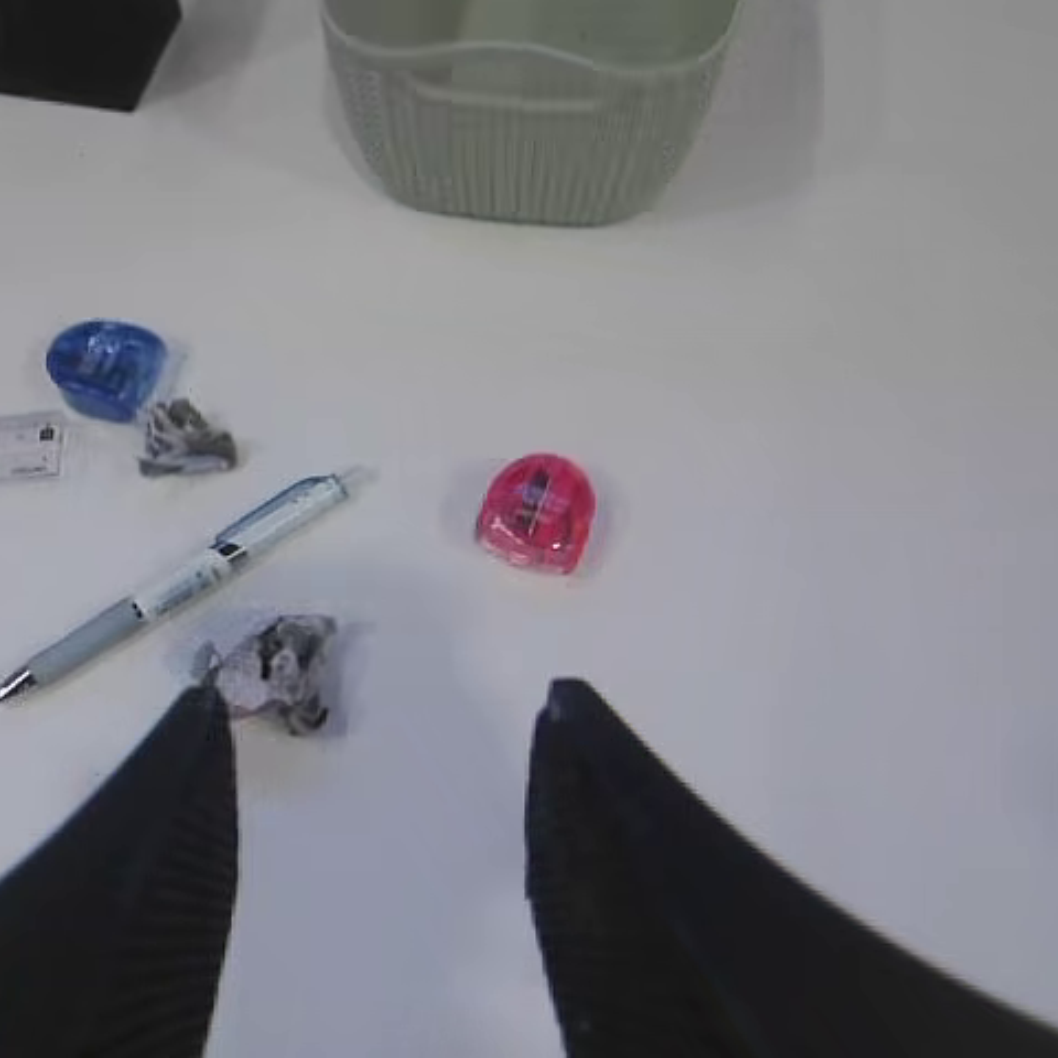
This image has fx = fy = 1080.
will need to grip the pink sharpener, how wide is it
36 mm

At what distance from the camera does the pink sharpener appear?
365 mm

What's the depth of the basket in this frame?
378 mm

